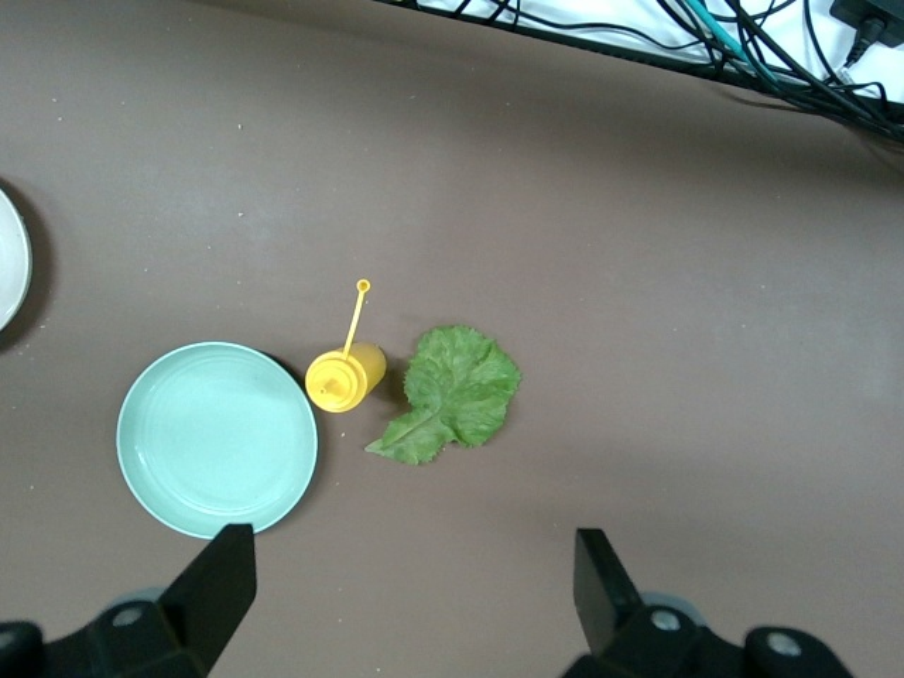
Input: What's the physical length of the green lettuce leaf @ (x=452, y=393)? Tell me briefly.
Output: Looks like 0.146 m.
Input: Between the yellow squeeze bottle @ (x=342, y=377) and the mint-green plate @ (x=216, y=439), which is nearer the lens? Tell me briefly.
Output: the yellow squeeze bottle
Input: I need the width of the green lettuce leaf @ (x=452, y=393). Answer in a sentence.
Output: My estimate is 0.104 m.
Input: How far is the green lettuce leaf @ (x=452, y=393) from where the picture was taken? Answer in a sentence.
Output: It's 0.548 m away.
